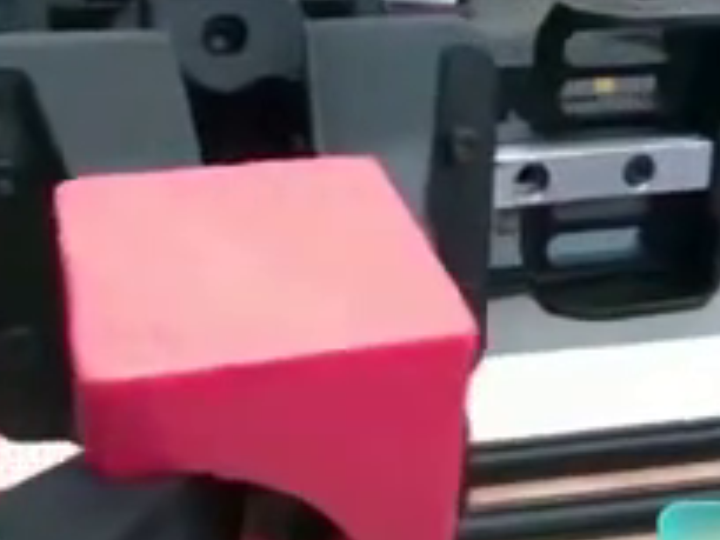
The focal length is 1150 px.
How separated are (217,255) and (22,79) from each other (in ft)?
0.229

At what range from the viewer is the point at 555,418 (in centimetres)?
75.8

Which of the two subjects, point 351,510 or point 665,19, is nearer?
point 351,510

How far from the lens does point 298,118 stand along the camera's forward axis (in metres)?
0.173

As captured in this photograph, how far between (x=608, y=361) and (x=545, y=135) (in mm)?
642

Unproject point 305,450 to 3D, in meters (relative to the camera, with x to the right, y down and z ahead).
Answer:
(-0.004, 0.013, 0.087)

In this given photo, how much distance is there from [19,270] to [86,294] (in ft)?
0.237

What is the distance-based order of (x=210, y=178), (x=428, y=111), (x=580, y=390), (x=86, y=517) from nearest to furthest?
(x=86, y=517), (x=210, y=178), (x=428, y=111), (x=580, y=390)

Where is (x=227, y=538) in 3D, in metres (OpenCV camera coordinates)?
(-0.011, 0.022, 0.097)

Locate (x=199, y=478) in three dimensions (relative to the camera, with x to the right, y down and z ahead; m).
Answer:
(-0.012, 0.016, 0.088)

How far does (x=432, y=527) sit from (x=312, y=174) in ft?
0.106

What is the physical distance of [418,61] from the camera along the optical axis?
163 mm

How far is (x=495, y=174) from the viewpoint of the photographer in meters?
0.186

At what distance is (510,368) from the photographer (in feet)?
2.654

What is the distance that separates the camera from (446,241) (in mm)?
167

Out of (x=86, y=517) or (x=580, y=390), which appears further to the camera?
(x=580, y=390)

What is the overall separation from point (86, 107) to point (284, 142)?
0.122 feet

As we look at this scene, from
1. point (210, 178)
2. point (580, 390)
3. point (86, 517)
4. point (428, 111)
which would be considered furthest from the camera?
point (580, 390)

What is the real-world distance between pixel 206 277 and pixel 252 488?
0.021 meters

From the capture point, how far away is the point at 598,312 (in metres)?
0.205

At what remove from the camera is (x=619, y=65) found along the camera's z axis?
193 mm

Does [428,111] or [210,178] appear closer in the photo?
[210,178]

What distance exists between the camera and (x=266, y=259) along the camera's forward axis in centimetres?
9.0
